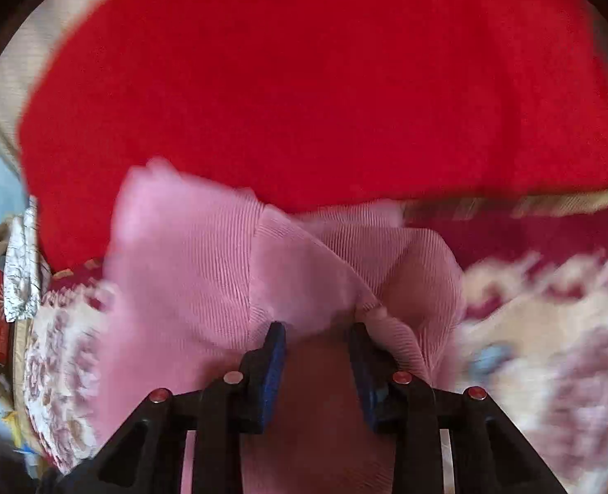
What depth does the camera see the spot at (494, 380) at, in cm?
Approximately 11.1 cm.
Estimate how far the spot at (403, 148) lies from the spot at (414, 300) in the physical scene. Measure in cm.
Approximately 14.1 cm.
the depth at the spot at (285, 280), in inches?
Approximately 5.1 in.
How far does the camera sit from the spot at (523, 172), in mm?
Approximately 162 mm.
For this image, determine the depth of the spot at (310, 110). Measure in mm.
Approximately 205 mm.
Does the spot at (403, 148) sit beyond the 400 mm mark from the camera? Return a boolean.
False
